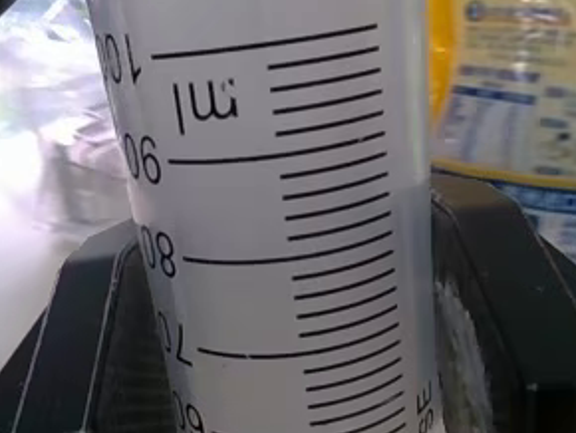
- What depth does the camera see the spot at pixel (273, 432) at? Tell me briefly.
- Looks like 8 centimeters.
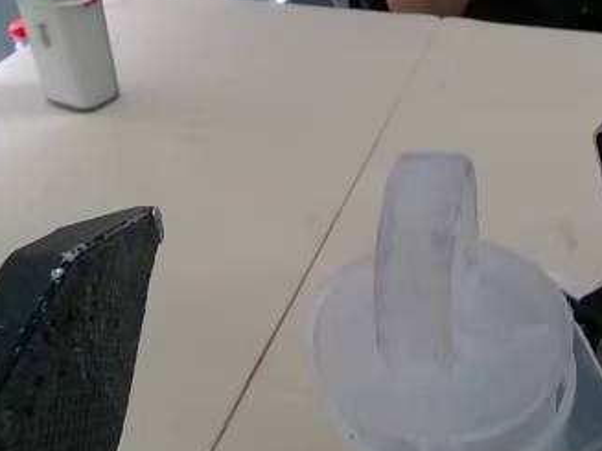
- What depth does the camera see the spot at pixel (54, 63) at? Tell me briefly.
- Looks like 58 centimeters.
